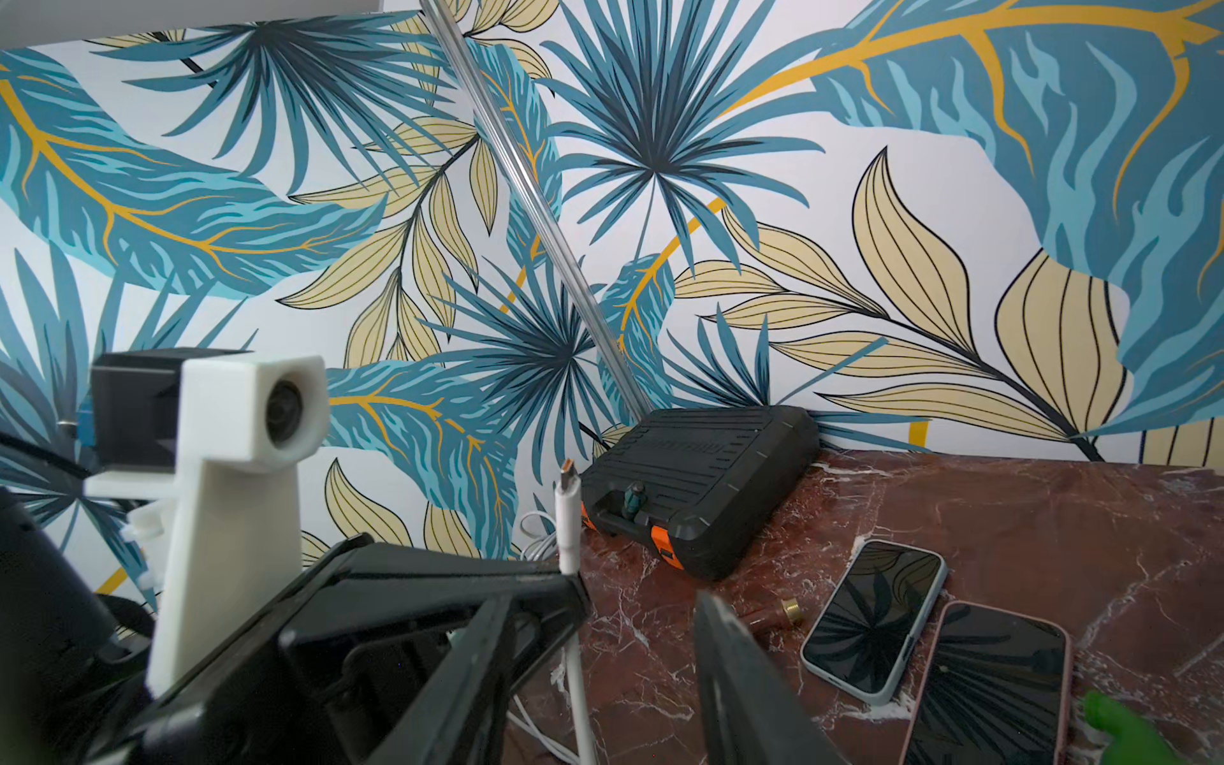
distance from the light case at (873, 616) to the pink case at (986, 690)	87mm.
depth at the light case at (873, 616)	386mm.
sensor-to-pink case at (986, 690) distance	304mm.
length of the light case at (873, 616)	149mm.
